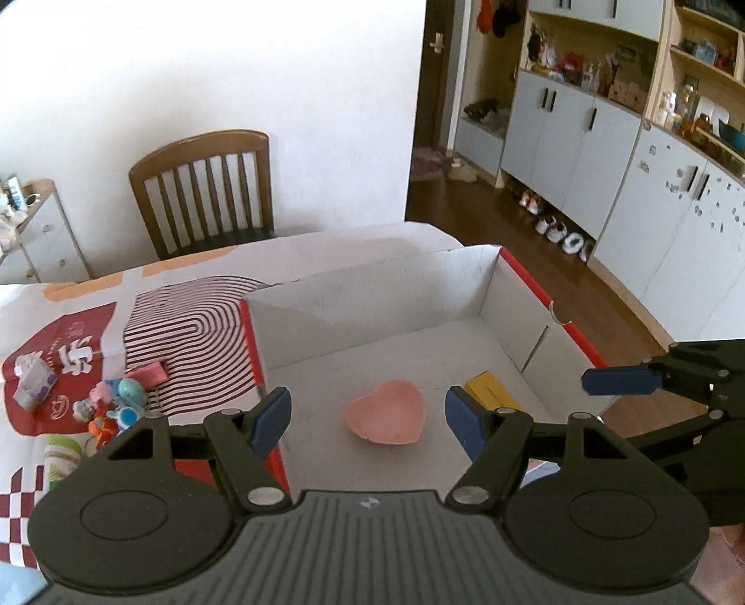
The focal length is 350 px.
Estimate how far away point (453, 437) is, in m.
0.312
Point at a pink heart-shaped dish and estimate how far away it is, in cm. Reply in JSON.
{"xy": [386, 412], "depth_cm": 30.7}
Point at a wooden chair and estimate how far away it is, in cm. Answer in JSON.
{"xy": [204, 185], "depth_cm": 97.8}
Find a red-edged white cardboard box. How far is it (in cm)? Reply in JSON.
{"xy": [489, 288], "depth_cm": 39.4}
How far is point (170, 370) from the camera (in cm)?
34.2
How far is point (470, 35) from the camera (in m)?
2.010
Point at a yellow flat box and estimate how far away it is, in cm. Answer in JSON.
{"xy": [491, 388], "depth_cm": 31.6}
